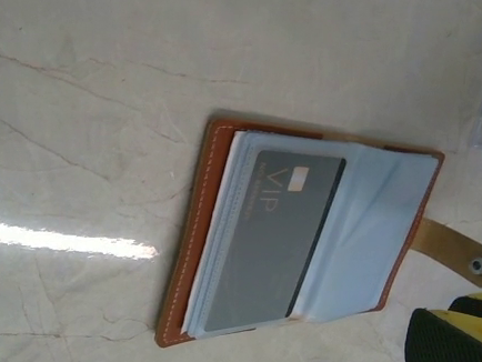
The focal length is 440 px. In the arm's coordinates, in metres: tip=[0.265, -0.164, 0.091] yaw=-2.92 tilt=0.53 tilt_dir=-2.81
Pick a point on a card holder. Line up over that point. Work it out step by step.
Card holder: at (224, 128)
Going straight down, the gripper lands at: (85, 196)
Gap right in the picture ≈ 0.053 m
Gap up in the picture ≈ 0.018 m
Picture right, in the arm's axes = (cos(yaw), sin(yaw)) = (cos(-2.92), sin(-2.92)) = (-0.976, -0.220)
Picture up, in the arm's axes = (-sin(yaw), cos(yaw)) = (0.220, -0.976)
Move = gap right · picture right + gap up · picture up = 0.053 · (-0.976, -0.220) + 0.018 · (0.220, -0.976) = (-0.048, -0.029) m
Target = tip + move = (0.265, -0.164) + (-0.048, -0.029) = (0.217, -0.193) m
Distance to move = √((-0.048)² + (-0.029)²) = 0.056 m
Lined up before the move (within 0.02 m)? 0.056 ≥ 0.02, so no
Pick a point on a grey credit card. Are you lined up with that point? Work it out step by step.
Grey credit card: at (291, 191)
Going straight down, the gripper lands at: (85, 196)
Gap right in the picture ≈ 0.084 m
Gap up in the picture ≈ -0.014 m
Picture right, in the arm's axes = (cos(yaw), sin(yaw)) = (cos(-2.92), sin(-2.92)) = (-0.976, -0.220)
Picture up, in the arm's axes = (-sin(yaw), cos(yaw)) = (0.220, -0.976)
Move = gap right · picture right + gap up · picture up = 0.084 · (-0.976, -0.220) + (-0.014) · (0.220, -0.976) = (-0.085, -0.005) m
Target = tip + move = (0.265, -0.164) + (-0.085, -0.005) = (0.180, -0.169) m
Distance to move = √((-0.085)² + (-0.005)²) = 0.085 m
Lined up (within 0.02 m)? 0.085 ≥ 0.02, so no
